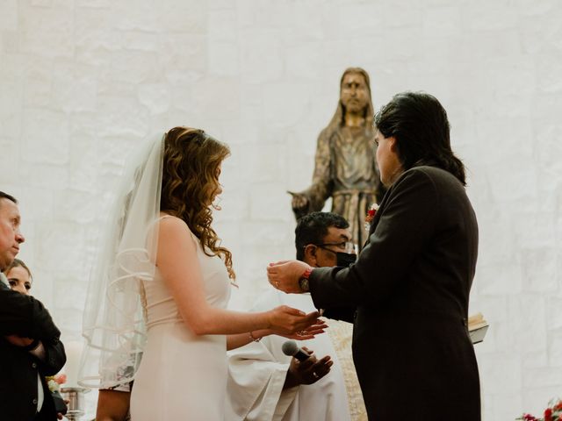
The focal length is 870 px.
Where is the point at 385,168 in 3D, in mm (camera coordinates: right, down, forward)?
(372, -148, 3076)

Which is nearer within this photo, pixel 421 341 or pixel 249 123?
pixel 421 341

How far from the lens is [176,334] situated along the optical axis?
309cm

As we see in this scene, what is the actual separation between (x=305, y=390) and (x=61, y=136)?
5.41 m

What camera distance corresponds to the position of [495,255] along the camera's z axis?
837cm

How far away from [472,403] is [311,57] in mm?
6593

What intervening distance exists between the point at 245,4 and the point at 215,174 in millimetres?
6138

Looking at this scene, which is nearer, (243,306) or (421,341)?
(421,341)

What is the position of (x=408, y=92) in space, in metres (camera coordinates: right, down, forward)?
(0.45, -0.42, 3.09)

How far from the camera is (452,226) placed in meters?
2.85

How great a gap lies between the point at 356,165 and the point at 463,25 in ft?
7.81

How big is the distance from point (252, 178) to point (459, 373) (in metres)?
6.13

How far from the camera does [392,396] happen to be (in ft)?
9.05

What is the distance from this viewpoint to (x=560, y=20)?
8586mm

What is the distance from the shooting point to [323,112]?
29.0ft

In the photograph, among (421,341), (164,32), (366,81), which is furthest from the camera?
(164,32)

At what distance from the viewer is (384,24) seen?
8945 millimetres

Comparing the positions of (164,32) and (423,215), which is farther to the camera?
(164,32)

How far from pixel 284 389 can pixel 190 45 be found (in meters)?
5.76

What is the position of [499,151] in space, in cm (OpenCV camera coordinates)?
(215, -58, 854)

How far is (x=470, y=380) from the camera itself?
2746 millimetres

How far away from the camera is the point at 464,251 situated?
113 inches

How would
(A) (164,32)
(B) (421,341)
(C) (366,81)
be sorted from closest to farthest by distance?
(B) (421,341)
(C) (366,81)
(A) (164,32)
